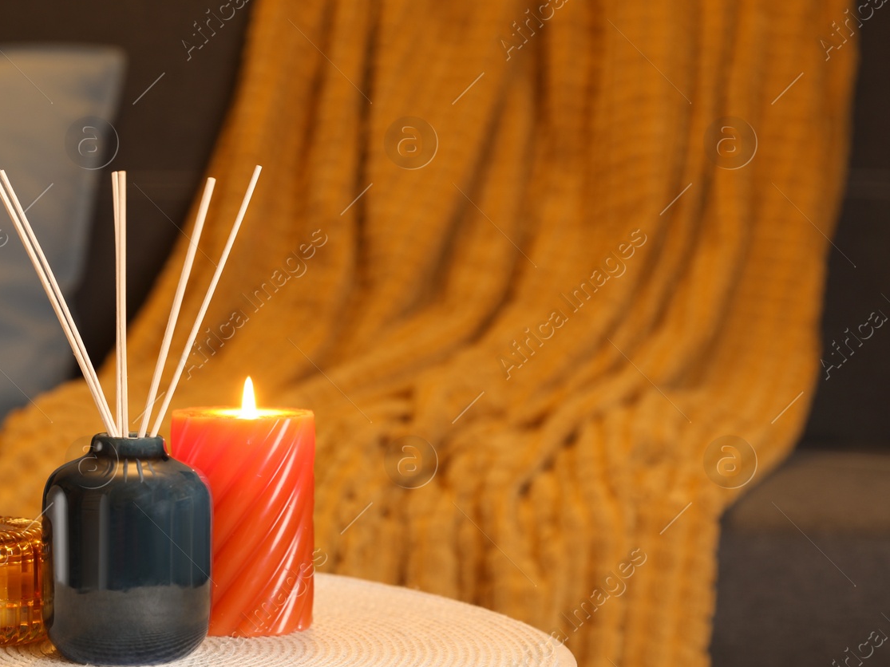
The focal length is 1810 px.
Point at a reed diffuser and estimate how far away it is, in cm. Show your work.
Position in the image: (127, 485)
Opposite edges: (123, 171), (130, 661)
Size in pixels = √((130 - 123)² + (661 - 171)²) = 490 px
Real size ≈ 22.5 cm
Distance from the camera = focal length · real size / size in pixels = 1810 · 22.5 / 490 = 83.1 cm
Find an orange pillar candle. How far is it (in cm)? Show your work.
Position in the image: (255, 513)
Opposite edges: (248, 377), (270, 633)
Size in pixels = √((270 - 248)² + (633 - 377)²) = 257 px
Real size ≈ 12.7 cm
Distance from the camera = focal length · real size / size in pixels = 1810 · 12.7 / 257 = 89.4 cm
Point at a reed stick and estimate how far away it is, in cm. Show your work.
Position in the image: (206, 300)
Opposite edges: (152, 435), (259, 164)
Size in pixels = √((259 - 152)² + (435 - 164)²) = 291 px
Real size ≈ 14.0 cm
Distance from the camera = focal length · real size / size in pixels = 1810 · 14.0 / 291 = 87.1 cm
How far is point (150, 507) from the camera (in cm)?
82.4
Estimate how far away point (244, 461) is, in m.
0.891
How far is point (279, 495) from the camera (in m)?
0.892
